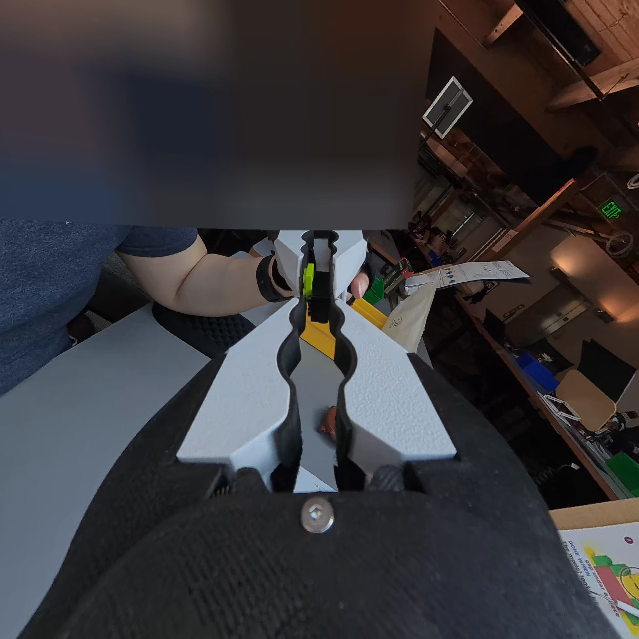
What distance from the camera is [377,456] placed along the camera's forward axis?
6.7 centimetres

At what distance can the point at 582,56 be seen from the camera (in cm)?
267.0

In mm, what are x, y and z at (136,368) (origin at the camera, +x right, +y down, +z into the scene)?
(-243, 65, 367)

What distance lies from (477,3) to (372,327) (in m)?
5.755

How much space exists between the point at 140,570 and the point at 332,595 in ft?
0.100

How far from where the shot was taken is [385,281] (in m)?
1.368

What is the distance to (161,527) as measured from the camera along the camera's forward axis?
0.049 m

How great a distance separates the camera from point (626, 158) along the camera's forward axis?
3719mm

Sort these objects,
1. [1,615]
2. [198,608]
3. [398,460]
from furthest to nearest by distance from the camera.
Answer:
1. [1,615]
2. [398,460]
3. [198,608]

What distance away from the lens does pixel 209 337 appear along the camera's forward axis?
0.456 m

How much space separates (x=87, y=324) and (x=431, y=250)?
17.194 ft

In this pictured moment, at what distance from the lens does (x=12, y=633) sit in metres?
0.185

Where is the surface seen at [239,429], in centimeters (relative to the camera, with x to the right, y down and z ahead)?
(-2.0, 2.8, 7.0)

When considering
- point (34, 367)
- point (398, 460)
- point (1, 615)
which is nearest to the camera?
point (398, 460)

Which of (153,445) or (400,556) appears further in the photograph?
(153,445)

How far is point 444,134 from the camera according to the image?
2.164 meters

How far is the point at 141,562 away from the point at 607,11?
15.848 ft

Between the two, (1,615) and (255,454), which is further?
(1,615)

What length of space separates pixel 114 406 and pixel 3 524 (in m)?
0.120

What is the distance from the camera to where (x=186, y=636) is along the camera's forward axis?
0.123 feet

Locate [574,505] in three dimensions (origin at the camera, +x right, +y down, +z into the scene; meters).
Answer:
(1.278, 0.932, 1.359)

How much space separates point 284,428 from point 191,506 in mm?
25
